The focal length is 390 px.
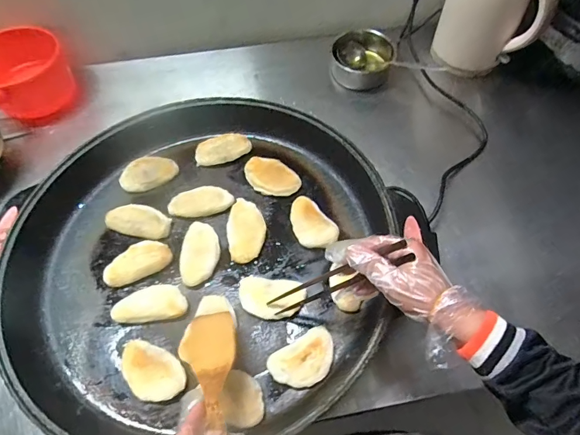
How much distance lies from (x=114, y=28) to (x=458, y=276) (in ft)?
2.948

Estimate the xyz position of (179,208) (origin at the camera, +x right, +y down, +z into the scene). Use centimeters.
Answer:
(-17.5, -1.4, 63.2)

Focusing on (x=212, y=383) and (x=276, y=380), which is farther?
(x=276, y=380)

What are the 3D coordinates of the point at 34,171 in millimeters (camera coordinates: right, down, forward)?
(-481, -86, 764)

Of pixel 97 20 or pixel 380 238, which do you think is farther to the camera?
pixel 97 20

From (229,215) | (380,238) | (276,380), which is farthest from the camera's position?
(229,215)

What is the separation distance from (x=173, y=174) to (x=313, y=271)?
0.956ft

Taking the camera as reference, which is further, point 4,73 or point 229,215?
point 4,73

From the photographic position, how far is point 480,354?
1.169ft

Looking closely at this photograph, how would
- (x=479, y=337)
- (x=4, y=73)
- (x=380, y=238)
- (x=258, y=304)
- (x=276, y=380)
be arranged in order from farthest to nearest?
(x=4, y=73) > (x=258, y=304) > (x=276, y=380) > (x=380, y=238) > (x=479, y=337)

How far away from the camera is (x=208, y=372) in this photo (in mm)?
442

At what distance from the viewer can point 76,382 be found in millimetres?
515

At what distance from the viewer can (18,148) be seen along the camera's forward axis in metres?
0.802

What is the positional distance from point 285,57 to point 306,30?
0.084 metres

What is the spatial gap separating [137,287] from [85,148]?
0.843 ft

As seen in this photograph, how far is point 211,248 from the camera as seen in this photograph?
1.946 feet

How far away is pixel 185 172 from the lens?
0.693 m

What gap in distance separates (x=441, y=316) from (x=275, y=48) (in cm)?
76.2

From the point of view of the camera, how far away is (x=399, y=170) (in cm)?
75.6

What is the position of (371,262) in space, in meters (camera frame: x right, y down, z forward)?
(0.086, 0.047, 0.402)

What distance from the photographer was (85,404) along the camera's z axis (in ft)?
1.644

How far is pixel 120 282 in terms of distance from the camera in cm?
57.7

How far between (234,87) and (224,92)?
0.026m
